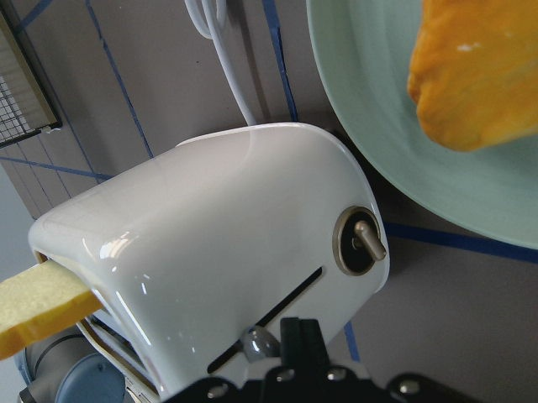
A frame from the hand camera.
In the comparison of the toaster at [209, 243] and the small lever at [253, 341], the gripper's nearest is the small lever.
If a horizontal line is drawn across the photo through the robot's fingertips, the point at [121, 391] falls below it.
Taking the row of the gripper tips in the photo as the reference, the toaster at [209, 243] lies above it.
